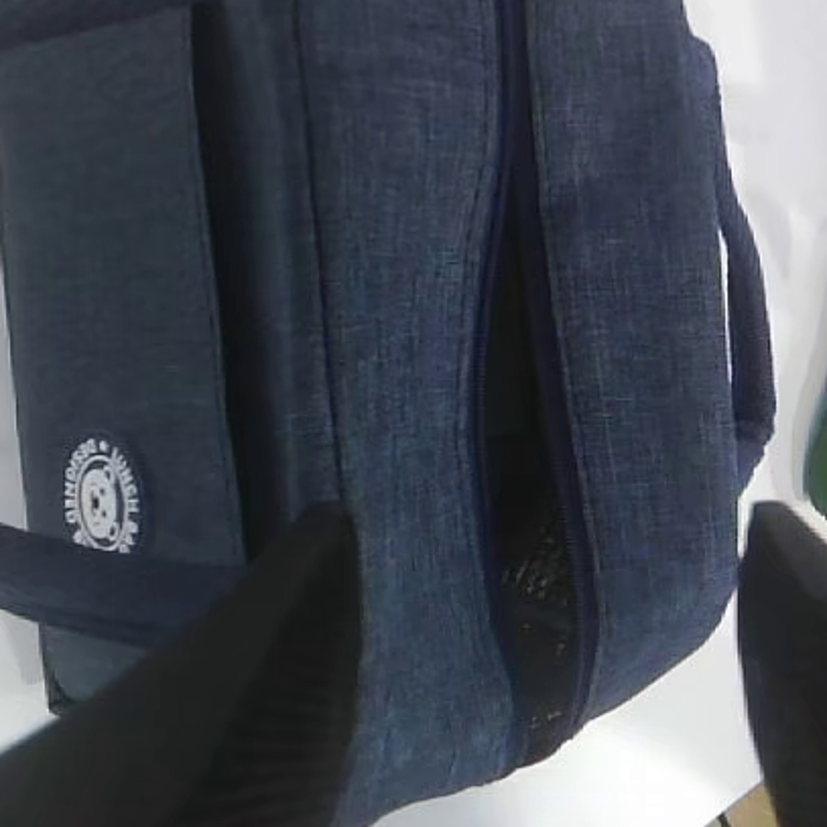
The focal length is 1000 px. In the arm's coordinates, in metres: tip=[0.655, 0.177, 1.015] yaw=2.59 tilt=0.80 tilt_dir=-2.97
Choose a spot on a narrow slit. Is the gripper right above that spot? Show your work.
Narrow slit: at (529, 464)
Going straight down, the gripper lands at: (53, 482)
Gap right in the image ≈ 0.065 m
Gap up in the image ≈ 0.009 m
Image right, in the arm's axes = (cos(yaw), sin(yaw)) = (cos(2.59), sin(2.59)) = (-0.852, 0.524)
Image up, in the arm's axes = (-sin(yaw), cos(yaw)) = (-0.524, -0.852)
Move = gap right * image right + gap up * image up = 0.065 * (-0.852, 0.524) + 0.009 * (-0.524, -0.852) = (-0.060, 0.026) m
New position = tip + move = (0.655, 0.177) + (-0.060, 0.026) = (0.595, 0.203) m
Length of the move = sqrt((-0.060)^2 + 0.026^2) = 0.065 m
Lined up (within 0.02 m)? 0.065 >= 0.02, so no
